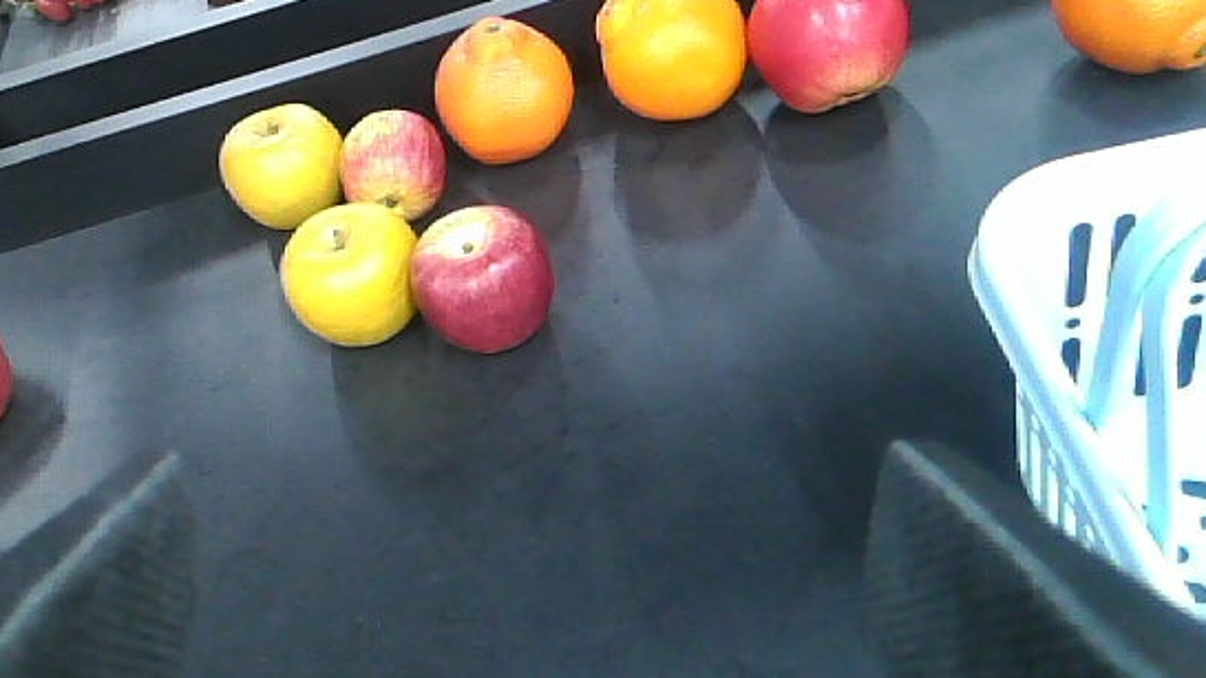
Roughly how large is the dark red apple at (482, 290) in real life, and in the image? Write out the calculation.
Real size ≈ 8.0 cm
Opposite edges: (482, 206), (482, 352)
Size in pixels = 352 - 206 = 146 px
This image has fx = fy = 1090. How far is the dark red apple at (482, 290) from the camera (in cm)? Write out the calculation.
Depth = focal length · real size / size in pixels = 1090 · 8.0 / 146 = 59.7 cm
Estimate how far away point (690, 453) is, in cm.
53.5
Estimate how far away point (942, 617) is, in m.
0.103
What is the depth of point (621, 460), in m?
0.540
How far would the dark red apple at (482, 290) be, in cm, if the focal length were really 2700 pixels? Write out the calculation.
Depth = focal length · real size / size in pixels = 2700 · 8.0 / 146 = 147.9 cm
